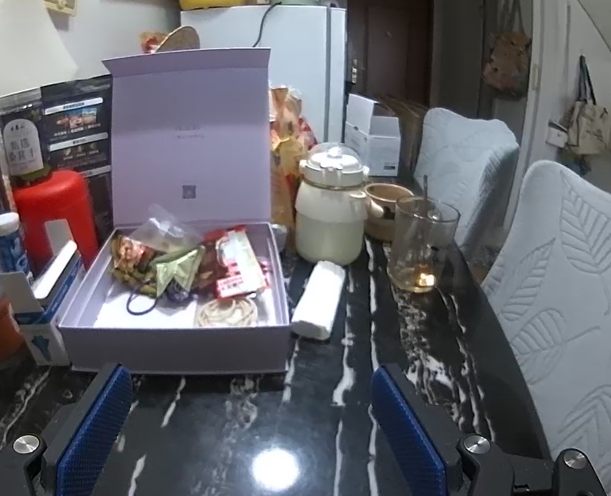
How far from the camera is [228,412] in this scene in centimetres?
30.1

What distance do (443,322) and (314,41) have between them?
91.9 centimetres

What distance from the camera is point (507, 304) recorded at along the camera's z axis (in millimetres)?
490

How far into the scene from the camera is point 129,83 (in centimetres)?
45.1

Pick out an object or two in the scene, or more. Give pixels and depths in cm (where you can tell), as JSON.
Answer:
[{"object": "open lilac box", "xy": [174, 342], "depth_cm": 31.4}, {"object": "white rolled cloth", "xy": [317, 299], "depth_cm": 42.7}, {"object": "dark hair tie", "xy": [143, 305]}, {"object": "black marble tabletop", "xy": [260, 457], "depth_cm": 26.4}]

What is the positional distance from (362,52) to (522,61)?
217.4 centimetres

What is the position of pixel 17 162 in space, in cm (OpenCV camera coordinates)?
(-32.8, -10.6, 33.4)

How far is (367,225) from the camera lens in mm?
617

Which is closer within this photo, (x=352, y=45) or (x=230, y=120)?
(x=230, y=120)

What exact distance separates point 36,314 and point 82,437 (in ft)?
0.94

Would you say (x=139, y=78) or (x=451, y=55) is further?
(x=451, y=55)

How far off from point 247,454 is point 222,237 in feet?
0.97

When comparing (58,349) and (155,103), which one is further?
(155,103)

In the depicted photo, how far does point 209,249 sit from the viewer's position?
1.461 ft

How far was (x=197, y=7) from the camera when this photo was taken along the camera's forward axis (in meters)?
0.95

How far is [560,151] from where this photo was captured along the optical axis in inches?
65.68

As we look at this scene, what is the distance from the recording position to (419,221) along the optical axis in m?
0.44

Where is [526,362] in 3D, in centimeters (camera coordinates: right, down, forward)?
(29.6, 14.3, 41.5)
